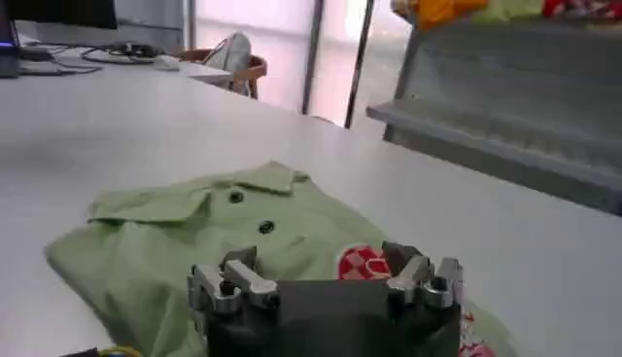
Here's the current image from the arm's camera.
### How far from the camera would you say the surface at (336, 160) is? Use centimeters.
50.4

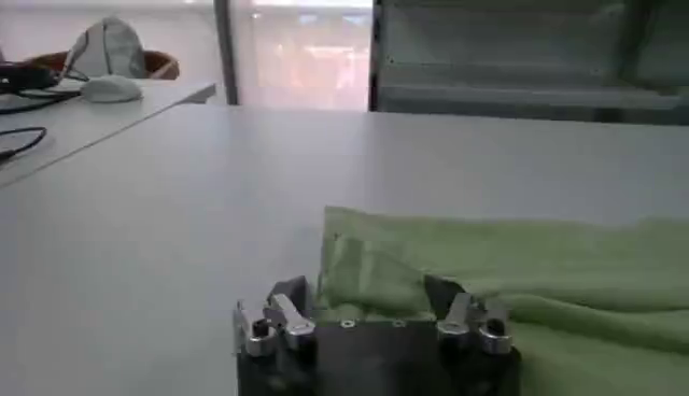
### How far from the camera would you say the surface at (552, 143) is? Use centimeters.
47.2

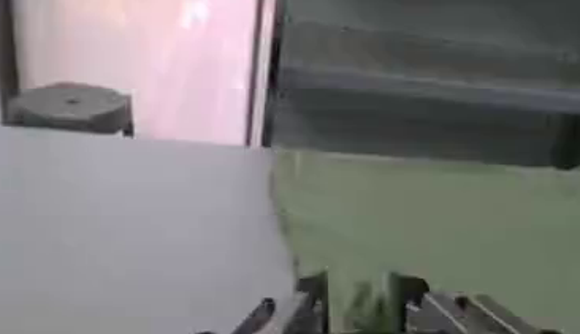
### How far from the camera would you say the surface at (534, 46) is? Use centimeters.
139.5

